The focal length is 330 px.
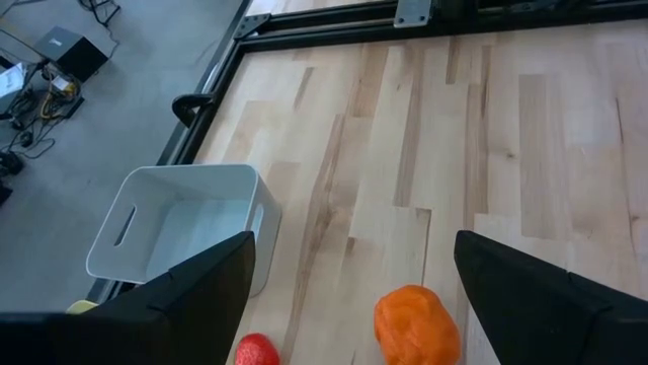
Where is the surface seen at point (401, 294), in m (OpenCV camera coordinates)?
(0.063, 0.091, 0.274)

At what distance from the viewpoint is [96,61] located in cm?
258.9

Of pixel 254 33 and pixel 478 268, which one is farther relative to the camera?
pixel 254 33

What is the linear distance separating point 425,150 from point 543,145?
0.12 metres

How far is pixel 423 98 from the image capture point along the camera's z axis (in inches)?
17.13

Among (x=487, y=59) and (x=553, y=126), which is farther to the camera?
(x=487, y=59)

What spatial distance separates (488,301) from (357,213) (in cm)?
29.7

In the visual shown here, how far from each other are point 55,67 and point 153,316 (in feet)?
10.93

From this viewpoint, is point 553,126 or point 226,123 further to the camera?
point 226,123

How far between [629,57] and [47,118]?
3.28 m

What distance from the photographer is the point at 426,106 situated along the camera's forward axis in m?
0.43

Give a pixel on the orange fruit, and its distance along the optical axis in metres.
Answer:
(415, 324), 0.255 metres

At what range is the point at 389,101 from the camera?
0.45 metres

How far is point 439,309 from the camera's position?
264mm

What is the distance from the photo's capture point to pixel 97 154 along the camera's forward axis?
6.909 ft

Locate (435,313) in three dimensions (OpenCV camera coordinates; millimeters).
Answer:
(87, 102, 259)

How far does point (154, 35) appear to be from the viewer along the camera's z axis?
263.0 centimetres

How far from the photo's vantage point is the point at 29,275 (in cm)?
178.2
